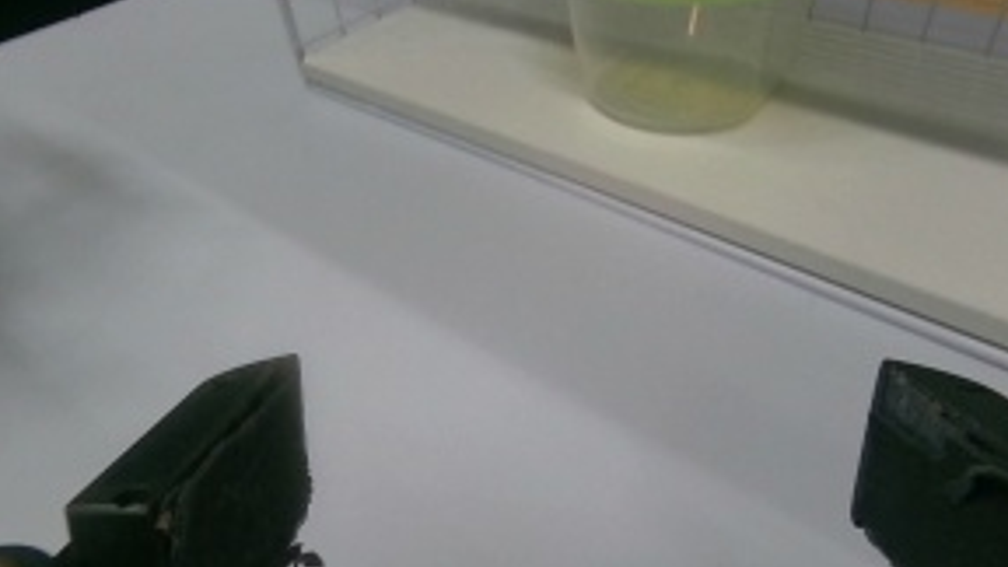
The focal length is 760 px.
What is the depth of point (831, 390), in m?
0.22
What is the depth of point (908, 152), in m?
0.27
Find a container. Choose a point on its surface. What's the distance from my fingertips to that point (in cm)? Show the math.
Where the fingertips would meet: at (566, 414), depth: about 11.2 cm
Container: at (684, 15), depth: about 25.3 cm
Forward = object depth - fingertip depth = 25.3 - 11.2 = 14.1 cm
Right of the fingertips: about 5.0 cm
Down from the fingertips: about -12.5 cm
Straight-line distance = sqrt(forward^2 + right^2 + down^2) = sqrt(14.1^2 + 5.0^2 + (-12.5)^2) = 19.5 cm
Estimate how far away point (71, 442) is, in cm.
22.9
